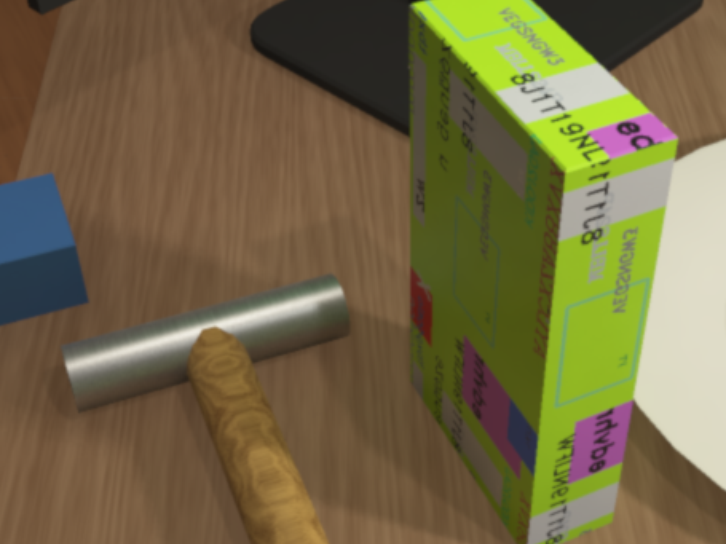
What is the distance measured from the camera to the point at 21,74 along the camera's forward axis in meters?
0.68

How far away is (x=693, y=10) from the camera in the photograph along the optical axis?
70.4 cm

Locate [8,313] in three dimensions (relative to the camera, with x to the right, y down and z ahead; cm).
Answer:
(-14.6, 1.7, 53.8)

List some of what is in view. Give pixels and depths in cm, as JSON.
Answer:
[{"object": "box", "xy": [528, 256], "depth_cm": 36.9}, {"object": "hammer", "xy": [241, 426], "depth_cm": 46.3}, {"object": "block", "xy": [5, 254], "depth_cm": 52.3}]

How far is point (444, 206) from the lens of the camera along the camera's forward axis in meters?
0.42

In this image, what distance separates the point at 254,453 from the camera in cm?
45.4

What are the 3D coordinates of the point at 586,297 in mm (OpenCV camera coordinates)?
(65, 7, 369)

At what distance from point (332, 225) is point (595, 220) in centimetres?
24.6

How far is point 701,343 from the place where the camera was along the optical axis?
1.678 feet

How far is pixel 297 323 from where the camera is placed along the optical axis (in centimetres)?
50.8

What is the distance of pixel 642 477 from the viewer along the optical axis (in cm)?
47.3

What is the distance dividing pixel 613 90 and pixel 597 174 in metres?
0.03

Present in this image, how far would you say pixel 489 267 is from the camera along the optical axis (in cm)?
39.9
